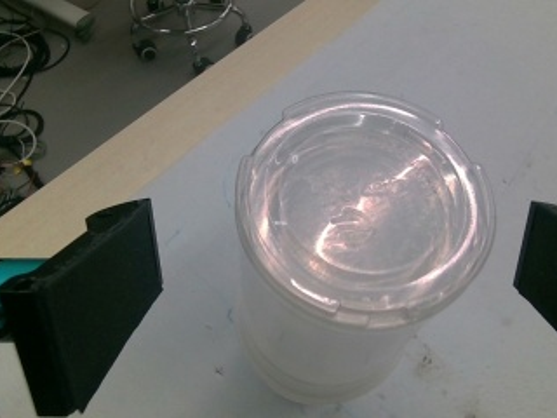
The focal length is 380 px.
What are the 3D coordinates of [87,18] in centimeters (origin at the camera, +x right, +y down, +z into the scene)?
(-63.1, -63.4, 129.0)

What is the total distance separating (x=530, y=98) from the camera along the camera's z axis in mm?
326

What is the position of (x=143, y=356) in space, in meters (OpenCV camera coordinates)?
(-0.080, 0.088, 0.230)

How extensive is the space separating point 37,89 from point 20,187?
1.162 feet

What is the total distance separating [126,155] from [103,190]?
3.6cm

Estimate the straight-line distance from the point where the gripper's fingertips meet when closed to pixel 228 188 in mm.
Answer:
181

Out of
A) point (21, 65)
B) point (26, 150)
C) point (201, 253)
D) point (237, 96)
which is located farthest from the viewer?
point (21, 65)

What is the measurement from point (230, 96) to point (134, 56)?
1091 mm

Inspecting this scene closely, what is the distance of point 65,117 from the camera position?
1.16 metres

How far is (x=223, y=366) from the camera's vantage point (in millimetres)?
228

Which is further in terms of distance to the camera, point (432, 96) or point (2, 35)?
point (2, 35)

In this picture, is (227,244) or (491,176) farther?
(491,176)

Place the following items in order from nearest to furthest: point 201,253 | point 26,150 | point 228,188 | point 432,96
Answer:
1. point 201,253
2. point 228,188
3. point 432,96
4. point 26,150

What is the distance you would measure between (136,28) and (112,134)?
39.4 cm

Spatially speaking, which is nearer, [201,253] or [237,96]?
[201,253]

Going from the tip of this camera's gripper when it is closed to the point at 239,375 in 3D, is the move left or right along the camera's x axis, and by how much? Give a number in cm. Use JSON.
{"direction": "left", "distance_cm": 4.0}

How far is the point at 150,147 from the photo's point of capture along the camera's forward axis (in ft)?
1.08

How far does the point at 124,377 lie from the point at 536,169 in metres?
0.33

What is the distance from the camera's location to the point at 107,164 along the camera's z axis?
0.32 metres

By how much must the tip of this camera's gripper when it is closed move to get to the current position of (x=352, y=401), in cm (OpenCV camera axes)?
(2.6, 10.4, 10.2)

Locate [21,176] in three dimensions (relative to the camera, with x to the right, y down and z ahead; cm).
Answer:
(-69.3, -8.7, 106.4)

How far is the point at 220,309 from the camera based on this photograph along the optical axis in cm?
24.2

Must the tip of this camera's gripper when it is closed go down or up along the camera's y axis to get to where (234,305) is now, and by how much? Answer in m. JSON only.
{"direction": "down", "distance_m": 0.054}

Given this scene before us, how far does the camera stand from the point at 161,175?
0.29m

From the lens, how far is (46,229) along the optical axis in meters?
0.29

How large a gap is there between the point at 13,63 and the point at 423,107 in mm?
1392

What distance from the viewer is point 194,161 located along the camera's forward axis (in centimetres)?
29.6
